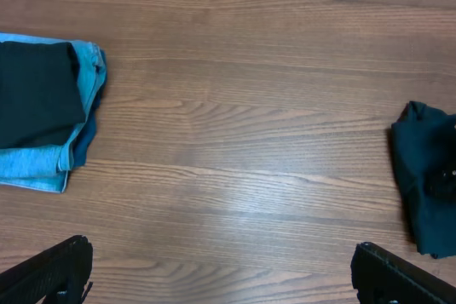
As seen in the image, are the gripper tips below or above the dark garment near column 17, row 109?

below

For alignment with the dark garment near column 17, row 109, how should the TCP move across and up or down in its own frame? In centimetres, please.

left by 30.0 and down by 4.5

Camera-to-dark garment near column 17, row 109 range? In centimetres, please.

39.7

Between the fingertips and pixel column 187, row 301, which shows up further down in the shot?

pixel column 187, row 301

